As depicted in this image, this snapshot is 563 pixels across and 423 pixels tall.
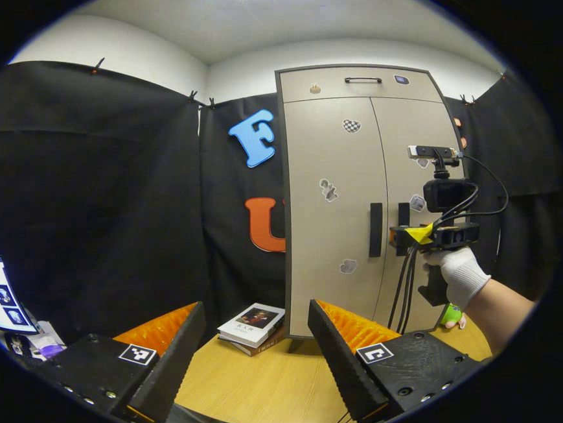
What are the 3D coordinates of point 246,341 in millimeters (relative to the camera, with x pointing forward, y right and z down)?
(601, -113, 530)

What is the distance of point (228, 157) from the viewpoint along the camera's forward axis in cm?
106.0

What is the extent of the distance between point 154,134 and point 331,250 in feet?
2.939

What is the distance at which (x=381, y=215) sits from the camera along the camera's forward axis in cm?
46.2

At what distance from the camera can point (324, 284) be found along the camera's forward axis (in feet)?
1.748

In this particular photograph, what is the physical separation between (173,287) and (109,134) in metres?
0.819

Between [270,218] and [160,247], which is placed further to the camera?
[270,218]

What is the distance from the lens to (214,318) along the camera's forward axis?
1034 millimetres

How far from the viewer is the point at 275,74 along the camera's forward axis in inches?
20.77

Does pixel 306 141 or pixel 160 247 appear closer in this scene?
pixel 306 141

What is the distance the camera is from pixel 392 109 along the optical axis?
454mm

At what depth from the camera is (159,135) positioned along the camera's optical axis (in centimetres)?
77.5

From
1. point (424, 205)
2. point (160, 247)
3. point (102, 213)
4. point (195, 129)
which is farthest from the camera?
point (195, 129)

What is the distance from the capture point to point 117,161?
0.603 metres

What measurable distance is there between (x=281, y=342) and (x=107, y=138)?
1.166 meters

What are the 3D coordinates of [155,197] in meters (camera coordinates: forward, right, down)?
(0.772, -0.541, -0.072)

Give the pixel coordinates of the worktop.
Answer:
[264, 387]

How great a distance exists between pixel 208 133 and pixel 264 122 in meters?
0.326
